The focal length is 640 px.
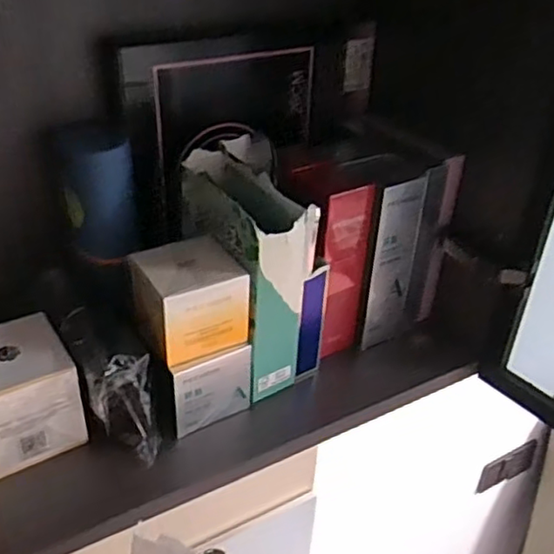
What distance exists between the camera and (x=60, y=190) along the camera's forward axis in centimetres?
55.6

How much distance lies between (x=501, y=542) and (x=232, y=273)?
1.610 meters

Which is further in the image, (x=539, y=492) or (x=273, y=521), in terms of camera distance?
(x=539, y=492)

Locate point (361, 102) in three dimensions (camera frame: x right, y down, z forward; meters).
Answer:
(0.086, -0.178, 0.653)

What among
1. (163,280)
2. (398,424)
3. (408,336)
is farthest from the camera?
(398,424)

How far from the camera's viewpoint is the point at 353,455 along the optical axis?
191.0 cm

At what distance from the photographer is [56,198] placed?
55.6cm

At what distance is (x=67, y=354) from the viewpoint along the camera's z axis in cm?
47.6

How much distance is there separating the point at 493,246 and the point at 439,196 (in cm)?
6.5

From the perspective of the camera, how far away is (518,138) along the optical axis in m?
0.519

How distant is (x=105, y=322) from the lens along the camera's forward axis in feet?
1.620

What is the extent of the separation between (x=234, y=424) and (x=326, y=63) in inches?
13.88

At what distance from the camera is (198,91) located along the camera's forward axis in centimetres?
63.6

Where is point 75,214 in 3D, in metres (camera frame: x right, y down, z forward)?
(-0.176, -0.054, 0.563)

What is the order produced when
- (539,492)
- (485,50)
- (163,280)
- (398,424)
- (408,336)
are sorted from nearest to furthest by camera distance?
(163,280) → (485,50) → (408,336) → (539,492) → (398,424)

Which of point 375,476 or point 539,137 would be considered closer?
point 539,137

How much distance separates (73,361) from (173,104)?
294mm

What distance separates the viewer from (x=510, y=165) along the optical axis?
534 millimetres

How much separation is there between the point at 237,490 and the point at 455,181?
70.1 centimetres

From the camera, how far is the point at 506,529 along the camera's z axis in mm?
1732

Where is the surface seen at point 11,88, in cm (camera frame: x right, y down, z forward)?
(-21.1, -15.0, 51.5)

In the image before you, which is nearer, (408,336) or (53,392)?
(53,392)

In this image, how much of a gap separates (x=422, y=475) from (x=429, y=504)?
0.306 feet
